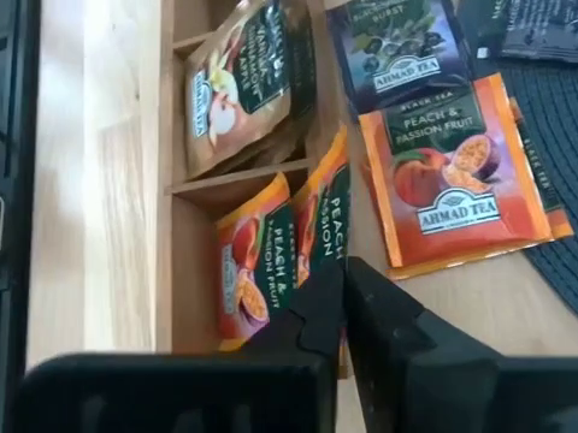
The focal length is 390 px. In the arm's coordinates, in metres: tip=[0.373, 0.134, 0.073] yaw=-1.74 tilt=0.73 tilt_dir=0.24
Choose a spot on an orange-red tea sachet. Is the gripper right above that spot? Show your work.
Orange-red tea sachet: pixel (326, 235)
Where the gripper would land: (387, 304)
Gap right in the image ≈ -0.009 m
Gap up in the image ≈ 0.018 m
Image right, in the arm's axes = (cos(yaw), sin(yaw)) = (cos(-1.74), sin(-1.74)) = (-0.168, -0.986)
Image up, in the arm's axes = (-sin(yaw), cos(yaw)) = (0.986, -0.168)
Move = gap right · image right + gap up · image up = -0.009 · (-0.168, -0.986) + 0.018 · (0.986, -0.168) = (0.019, 0.006) m
Goal = tip + move = (0.373, 0.134) + (0.019, 0.006) = (0.392, 0.140) m
Distance to move = √(0.019² + 0.006²) = 0.01992 m
Lined up (within 0.02 m)? 0.01992 < 0.02, so yes
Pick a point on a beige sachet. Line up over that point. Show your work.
Beige sachet: pixel (239, 83)
Where the gripper would land: (387, 304)
Gap right in the image ≈ -0.046 m
Gap up in the image ≈ 0.085 m
Image right, in the arm's axes = (cos(yaw), sin(yaw)) = (cos(-1.74), sin(-1.74)) = (-0.168, -0.986)
Image up, in the arm's axes = (-sin(yaw), cos(yaw)) = (0.986, -0.168)
Move = gap right · image right + gap up · image up = -0.046 · (-0.168, -0.986) + 0.085 · (0.986, -0.168) = (0.092, 0.031) m
Goal = tip + move = (0.373, 0.134) + (0.092, 0.031) = (0.465, 0.165) m
Distance to move = √(0.092² + 0.031²) = 0.097 m
Lined up before moving (within 0.02 m)? 0.097 ≥ 0.02, so no
